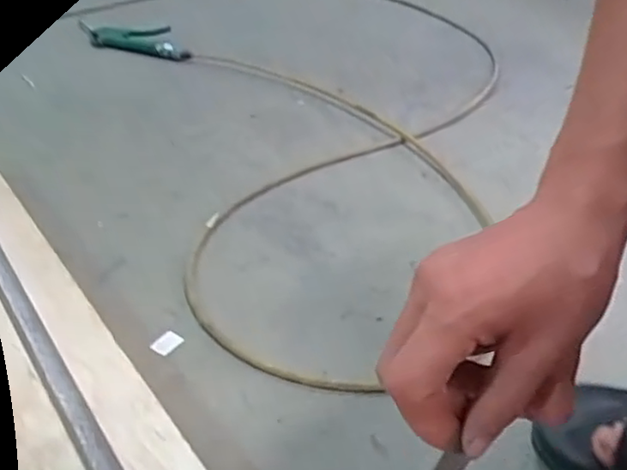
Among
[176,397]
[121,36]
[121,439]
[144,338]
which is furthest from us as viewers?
[121,36]

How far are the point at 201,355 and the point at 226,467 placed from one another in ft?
0.361

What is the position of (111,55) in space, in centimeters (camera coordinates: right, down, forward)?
(-30.9, -27.5, 100.7)

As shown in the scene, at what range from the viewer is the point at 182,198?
72.6 centimetres

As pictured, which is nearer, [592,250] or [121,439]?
[592,250]

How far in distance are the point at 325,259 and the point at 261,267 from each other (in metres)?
0.067

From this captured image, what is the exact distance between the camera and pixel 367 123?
0.868 m

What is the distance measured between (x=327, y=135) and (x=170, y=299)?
1.167 feet

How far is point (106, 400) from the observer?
409 millimetres

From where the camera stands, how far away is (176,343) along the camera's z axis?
0.549 meters

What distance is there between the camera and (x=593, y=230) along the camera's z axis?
26.6 cm

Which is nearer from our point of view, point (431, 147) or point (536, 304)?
point (536, 304)

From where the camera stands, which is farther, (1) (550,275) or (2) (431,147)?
(2) (431,147)

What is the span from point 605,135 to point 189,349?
1.233 feet

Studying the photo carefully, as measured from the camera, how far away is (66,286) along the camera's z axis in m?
0.482

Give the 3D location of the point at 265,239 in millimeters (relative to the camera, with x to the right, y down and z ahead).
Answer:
(-50, 5, 678)

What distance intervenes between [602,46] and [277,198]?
47.0 centimetres

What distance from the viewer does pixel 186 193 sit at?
2.405 ft

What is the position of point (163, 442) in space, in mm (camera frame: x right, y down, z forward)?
(-88, 121, 385)

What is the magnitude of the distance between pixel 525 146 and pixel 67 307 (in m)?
0.645

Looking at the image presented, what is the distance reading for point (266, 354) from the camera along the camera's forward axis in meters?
0.549

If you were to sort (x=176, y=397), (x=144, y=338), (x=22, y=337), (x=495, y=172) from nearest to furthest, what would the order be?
1. (x=22, y=337)
2. (x=176, y=397)
3. (x=144, y=338)
4. (x=495, y=172)

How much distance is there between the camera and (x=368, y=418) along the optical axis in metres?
0.501
